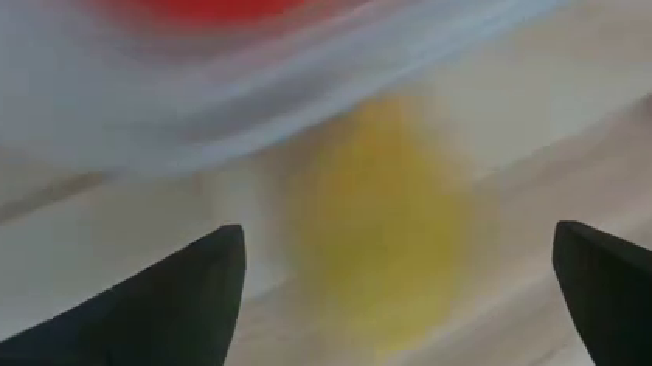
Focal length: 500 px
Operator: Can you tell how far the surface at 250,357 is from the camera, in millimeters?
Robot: 141 mm
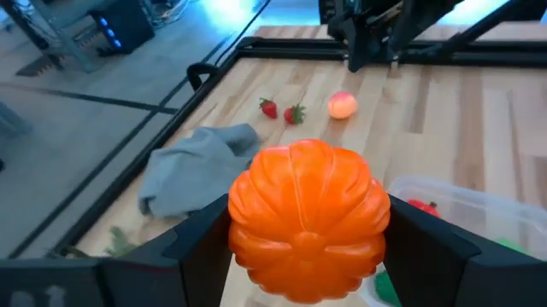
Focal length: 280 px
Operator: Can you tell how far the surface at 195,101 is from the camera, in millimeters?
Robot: 664 mm
